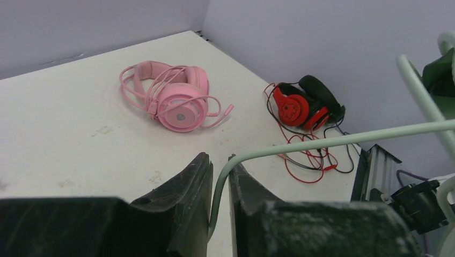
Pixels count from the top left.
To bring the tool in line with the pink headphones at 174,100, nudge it left.
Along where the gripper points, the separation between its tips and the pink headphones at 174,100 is 0.243 m.
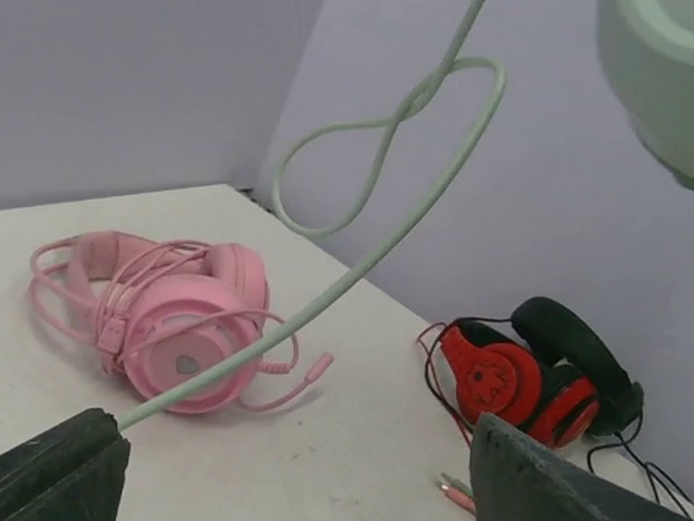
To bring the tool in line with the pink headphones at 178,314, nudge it left.
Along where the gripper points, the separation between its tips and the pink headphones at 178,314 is 0.232 m.
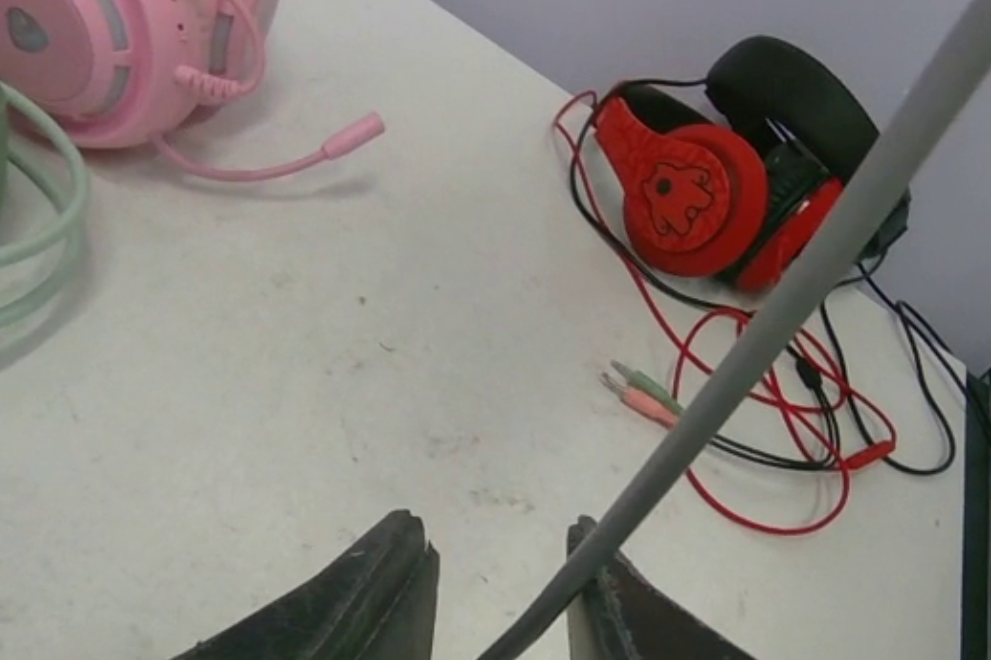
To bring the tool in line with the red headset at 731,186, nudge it right.
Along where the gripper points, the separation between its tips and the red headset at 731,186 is 0.315 m.
